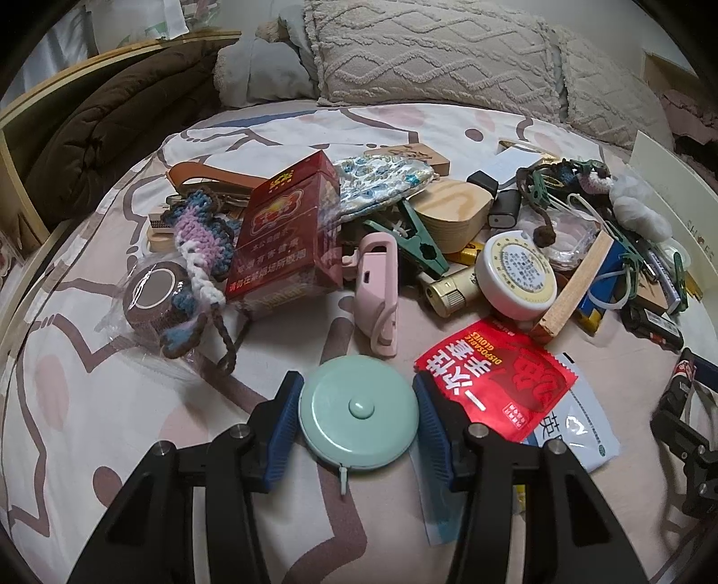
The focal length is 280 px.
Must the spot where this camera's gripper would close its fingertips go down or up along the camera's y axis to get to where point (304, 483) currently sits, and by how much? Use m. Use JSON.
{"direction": "down", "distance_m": 0.033}

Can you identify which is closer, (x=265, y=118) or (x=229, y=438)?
(x=229, y=438)

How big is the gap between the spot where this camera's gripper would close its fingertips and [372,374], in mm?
24

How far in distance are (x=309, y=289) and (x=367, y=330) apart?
0.03m

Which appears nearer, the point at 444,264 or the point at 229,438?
the point at 229,438

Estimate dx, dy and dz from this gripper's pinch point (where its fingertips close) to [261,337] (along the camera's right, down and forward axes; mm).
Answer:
(-48, -20, 3)

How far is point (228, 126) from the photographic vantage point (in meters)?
0.35

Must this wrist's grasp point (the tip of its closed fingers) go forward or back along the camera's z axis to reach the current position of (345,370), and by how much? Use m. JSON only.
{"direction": "back", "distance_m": 0.022}

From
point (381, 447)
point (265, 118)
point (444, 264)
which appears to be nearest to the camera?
point (381, 447)

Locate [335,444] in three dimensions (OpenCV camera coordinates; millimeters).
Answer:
(-7, 49, 91)

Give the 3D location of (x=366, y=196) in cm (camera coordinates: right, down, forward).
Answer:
(0.6, -6.2, 14.3)

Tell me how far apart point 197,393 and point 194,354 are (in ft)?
0.07

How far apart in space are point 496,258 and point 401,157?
102 mm

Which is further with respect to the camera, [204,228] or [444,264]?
[444,264]

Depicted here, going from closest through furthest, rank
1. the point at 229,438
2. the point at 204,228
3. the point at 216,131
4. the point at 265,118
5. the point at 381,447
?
the point at 229,438 → the point at 381,447 → the point at 204,228 → the point at 216,131 → the point at 265,118

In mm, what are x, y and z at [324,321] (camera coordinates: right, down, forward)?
(-16, 7, 138)

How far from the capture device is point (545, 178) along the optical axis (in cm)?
19.6

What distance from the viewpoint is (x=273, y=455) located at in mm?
70

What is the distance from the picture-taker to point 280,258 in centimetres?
11.1

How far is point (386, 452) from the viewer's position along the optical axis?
0.09 meters

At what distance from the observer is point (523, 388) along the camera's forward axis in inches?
4.11

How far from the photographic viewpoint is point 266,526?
78mm

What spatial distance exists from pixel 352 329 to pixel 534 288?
0.10 metres

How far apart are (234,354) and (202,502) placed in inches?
2.65

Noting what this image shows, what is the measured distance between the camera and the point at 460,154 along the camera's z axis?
0.869 ft

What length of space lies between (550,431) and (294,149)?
0.35 m

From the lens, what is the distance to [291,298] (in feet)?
0.40
